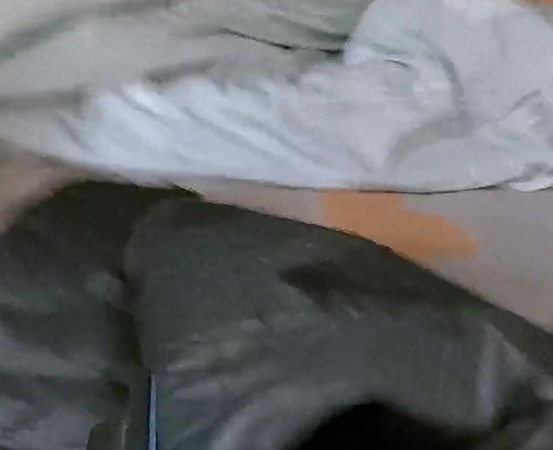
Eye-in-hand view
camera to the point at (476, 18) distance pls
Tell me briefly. About 0.413 metres.
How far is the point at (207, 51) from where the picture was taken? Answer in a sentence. It's about 0.475 metres away.
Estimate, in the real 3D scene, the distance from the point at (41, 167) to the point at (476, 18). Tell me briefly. About 0.472 metres, straight-line.
